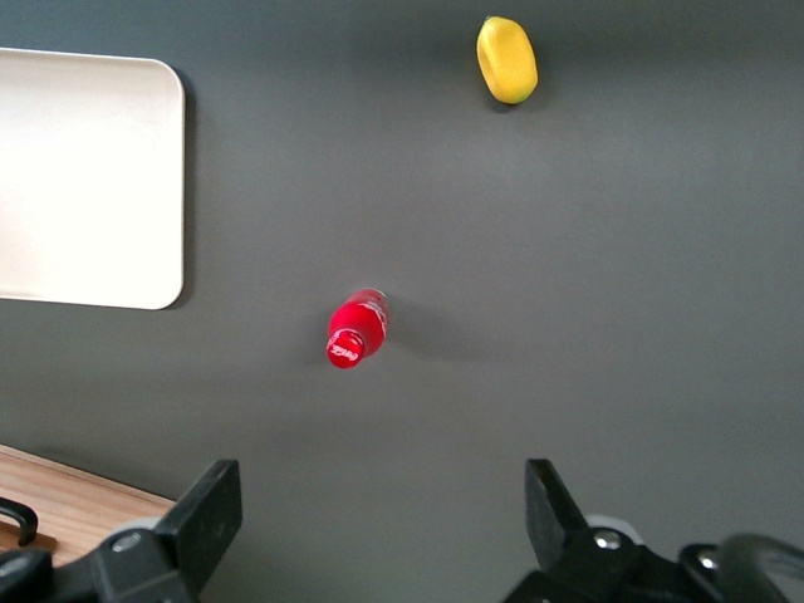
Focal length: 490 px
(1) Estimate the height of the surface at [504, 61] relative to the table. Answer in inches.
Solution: 1.9
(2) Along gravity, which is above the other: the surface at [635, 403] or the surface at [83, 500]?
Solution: surface at [83, 500]
